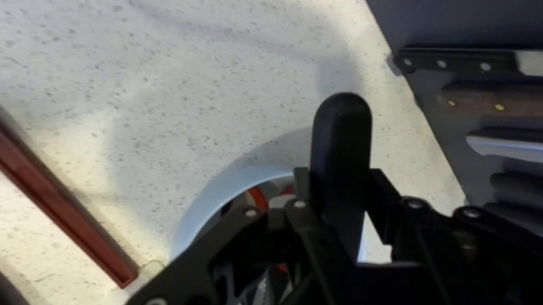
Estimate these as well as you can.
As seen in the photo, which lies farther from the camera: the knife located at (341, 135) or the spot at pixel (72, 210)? spot at pixel (72, 210)
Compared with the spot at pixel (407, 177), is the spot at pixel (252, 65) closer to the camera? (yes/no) yes
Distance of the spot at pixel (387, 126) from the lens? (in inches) 14.8
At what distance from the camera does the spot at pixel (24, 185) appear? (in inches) 8.7
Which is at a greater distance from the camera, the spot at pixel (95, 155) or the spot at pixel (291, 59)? spot at pixel (291, 59)
